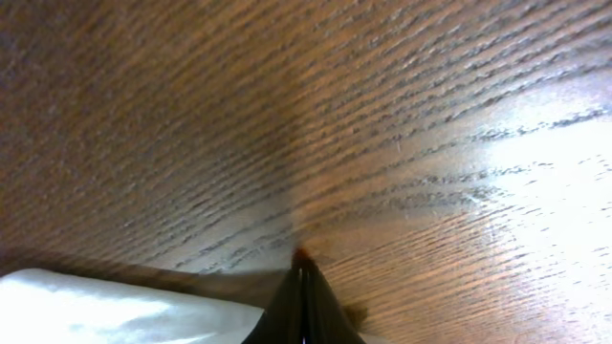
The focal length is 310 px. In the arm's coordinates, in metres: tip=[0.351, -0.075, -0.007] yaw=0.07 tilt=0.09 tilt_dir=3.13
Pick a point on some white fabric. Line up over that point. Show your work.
White fabric: pixel (60, 309)
Where the gripper would land: (303, 278)
Gap right in the image ≈ -0.089 m
Gap up in the image ≈ -0.022 m
Image right, in the arm's axes = (cos(yaw), sin(yaw)) = (cos(0.07), sin(0.07)) = (0.998, 0.070)
Image up, in the arm's axes = (-sin(yaw), cos(yaw)) = (-0.070, 0.998)
Move = gap right × image right + gap up × image up = -0.089 × (0.998, 0.070) + (-0.022) × (-0.070, 0.998) = (-0.087, -0.028) m
Target = tip + move = (0.351, -0.075) + (-0.087, -0.028) = (0.264, -0.103) m
Distance to move = √((-0.087)² + (-0.028)²) = 0.091 m
Lined up to begin with (within 0.02 m)? 0.091 ≥ 0.02, so no
